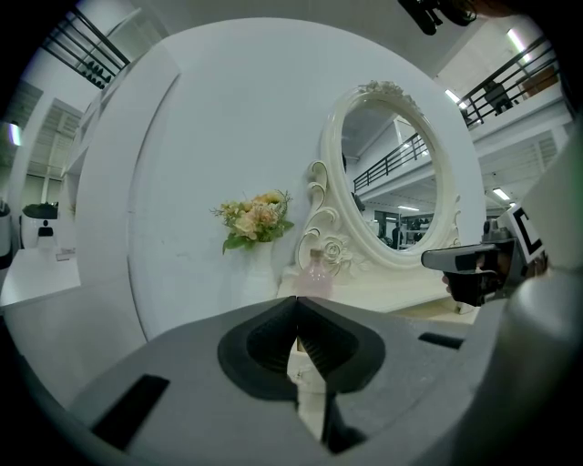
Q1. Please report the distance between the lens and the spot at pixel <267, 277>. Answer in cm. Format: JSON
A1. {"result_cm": 30.8}

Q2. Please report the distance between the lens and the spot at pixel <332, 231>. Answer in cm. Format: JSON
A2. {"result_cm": 34.6}

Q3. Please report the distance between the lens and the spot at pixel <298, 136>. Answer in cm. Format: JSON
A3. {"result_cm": 37.1}

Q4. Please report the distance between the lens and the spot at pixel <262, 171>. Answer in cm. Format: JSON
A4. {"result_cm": 37.5}

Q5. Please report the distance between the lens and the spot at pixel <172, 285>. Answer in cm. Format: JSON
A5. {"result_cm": 38.2}

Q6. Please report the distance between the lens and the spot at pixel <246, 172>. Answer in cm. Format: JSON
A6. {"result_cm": 37.5}

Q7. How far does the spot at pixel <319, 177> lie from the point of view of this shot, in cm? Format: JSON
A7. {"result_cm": 33.9}

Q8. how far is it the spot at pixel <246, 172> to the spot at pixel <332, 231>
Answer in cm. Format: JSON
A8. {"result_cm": 29.8}

